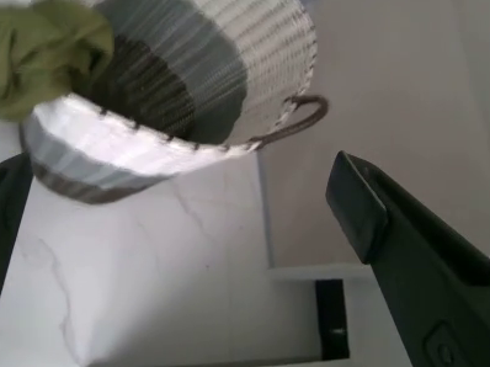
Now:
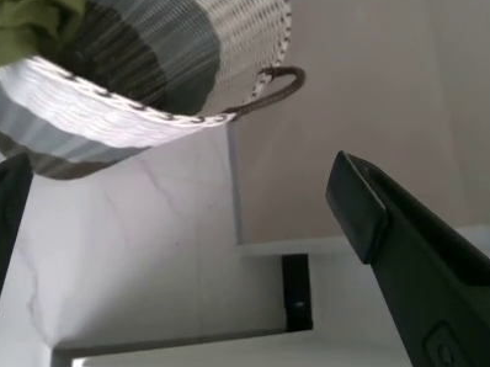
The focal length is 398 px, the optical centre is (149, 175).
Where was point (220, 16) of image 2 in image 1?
[248, 45]
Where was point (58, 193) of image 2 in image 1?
[90, 217]
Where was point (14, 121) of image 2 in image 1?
[49, 152]
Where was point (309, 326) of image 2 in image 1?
[346, 355]
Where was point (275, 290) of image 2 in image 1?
[309, 315]
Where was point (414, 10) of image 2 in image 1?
[446, 31]
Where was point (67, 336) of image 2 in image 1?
[98, 358]
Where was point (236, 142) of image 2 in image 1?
[266, 167]
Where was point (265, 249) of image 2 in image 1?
[298, 273]
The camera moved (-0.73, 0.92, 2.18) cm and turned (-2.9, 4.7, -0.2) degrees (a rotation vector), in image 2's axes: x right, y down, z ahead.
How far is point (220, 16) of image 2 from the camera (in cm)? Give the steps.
In image 1: (248, 45)
Lens distortion: small
Corrected for the turn = (248, 45) rotated by (2.9, -4.7, 0.2) degrees = (216, 25)
Disparity in y = 25 - 16 = 9 px, too small to triangulate
Depth by eye ≈ 77.0 cm
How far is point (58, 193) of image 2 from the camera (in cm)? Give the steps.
In image 1: (90, 217)
Lens distortion: small
Corrected for the turn = (90, 217) rotated by (2.9, -4.7, 0.2) degrees = (56, 197)
Disparity in y = 197 - 193 = 4 px, too small to triangulate
Depth by eye ≈ 85.0 cm
